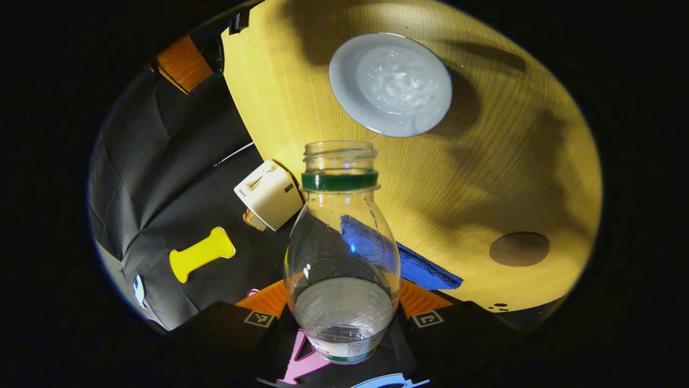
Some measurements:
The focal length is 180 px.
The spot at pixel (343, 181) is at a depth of 7.3 centimetres.
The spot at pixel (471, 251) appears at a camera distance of 21.2 centimetres.
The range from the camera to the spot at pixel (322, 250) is 7.2 centimetres.
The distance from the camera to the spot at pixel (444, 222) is 21.4 centimetres.
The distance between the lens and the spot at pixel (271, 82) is 18.0 centimetres.
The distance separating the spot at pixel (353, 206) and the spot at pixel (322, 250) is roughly 2.6 centimetres.
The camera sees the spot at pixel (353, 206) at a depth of 7.7 centimetres.
